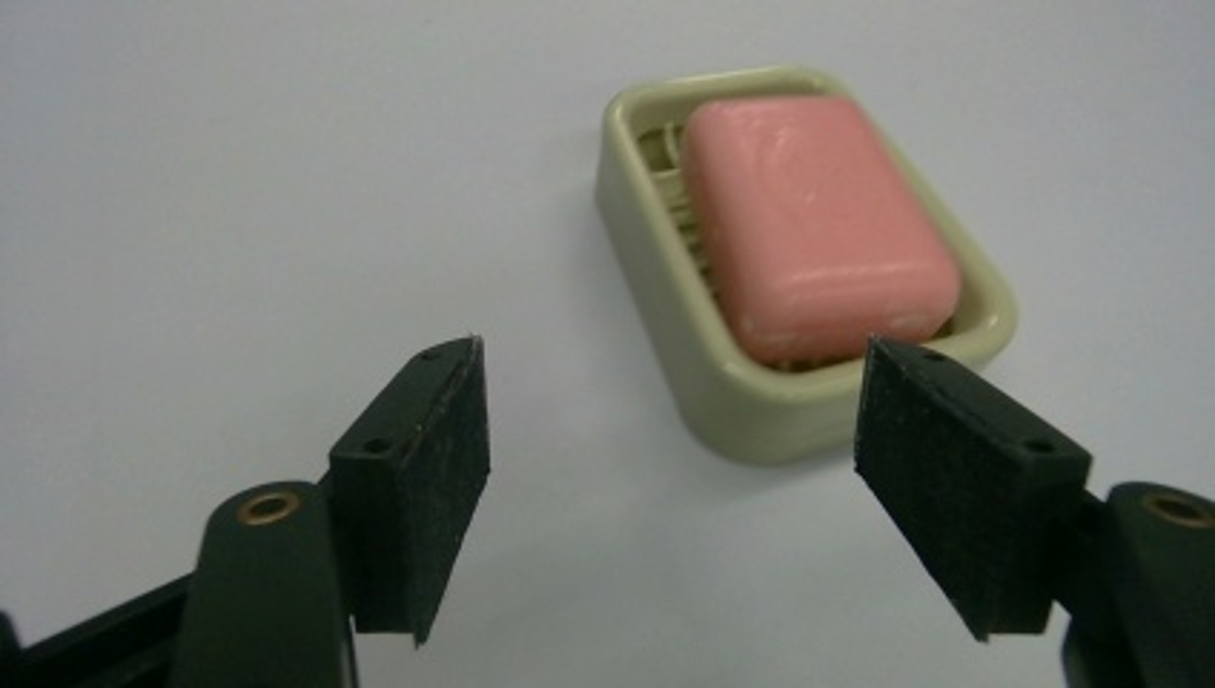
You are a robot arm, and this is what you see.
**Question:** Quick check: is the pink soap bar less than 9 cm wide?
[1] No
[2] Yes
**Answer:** 2

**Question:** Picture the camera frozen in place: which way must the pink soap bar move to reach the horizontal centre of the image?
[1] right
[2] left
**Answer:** 2

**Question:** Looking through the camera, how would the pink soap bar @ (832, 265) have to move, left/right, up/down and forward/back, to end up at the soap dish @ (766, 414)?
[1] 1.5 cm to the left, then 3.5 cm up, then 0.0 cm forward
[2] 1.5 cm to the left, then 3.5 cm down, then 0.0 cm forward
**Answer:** 2

